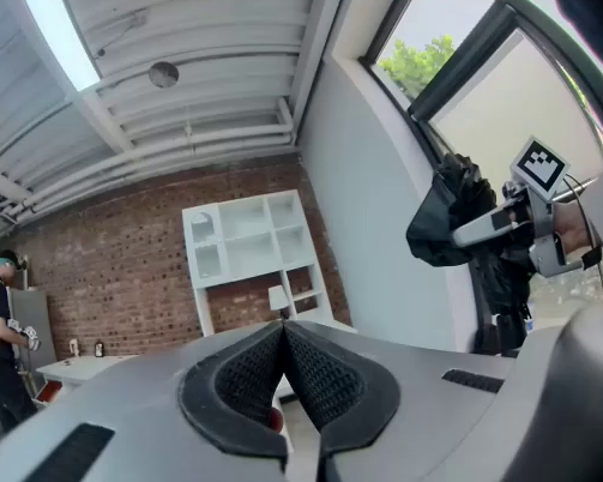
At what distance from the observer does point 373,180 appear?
3.792ft

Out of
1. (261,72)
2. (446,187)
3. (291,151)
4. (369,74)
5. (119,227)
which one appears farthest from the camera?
(291,151)

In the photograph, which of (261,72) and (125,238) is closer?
(261,72)

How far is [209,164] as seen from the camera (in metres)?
1.786

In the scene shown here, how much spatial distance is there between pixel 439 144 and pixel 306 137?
1371mm

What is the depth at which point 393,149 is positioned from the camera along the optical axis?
92.4cm

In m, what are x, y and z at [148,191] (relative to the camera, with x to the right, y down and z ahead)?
(-1.669, -0.537, 1.541)

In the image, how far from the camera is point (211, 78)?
1.142 meters

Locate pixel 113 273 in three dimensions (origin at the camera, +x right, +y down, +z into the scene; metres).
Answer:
(-1.872, 0.366, 1.268)

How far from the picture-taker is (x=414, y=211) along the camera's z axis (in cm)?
91.4

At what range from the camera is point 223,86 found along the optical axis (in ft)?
4.212

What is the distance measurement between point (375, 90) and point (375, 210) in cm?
86.8

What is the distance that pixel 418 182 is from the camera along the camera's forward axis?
34.49 inches

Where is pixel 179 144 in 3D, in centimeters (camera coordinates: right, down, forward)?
(-109.0, -87.5, 129.5)

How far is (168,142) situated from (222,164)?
65.4cm

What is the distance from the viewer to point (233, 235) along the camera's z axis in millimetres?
1615

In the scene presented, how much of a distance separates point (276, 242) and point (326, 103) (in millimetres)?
1291

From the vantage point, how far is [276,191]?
1.909 meters

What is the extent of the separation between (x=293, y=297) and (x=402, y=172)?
46.84 inches

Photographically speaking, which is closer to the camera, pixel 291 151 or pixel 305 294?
pixel 305 294

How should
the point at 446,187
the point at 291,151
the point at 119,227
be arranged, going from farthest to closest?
the point at 291,151 → the point at 119,227 → the point at 446,187

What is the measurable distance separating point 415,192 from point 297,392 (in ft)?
3.438

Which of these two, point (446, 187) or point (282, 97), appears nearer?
point (446, 187)
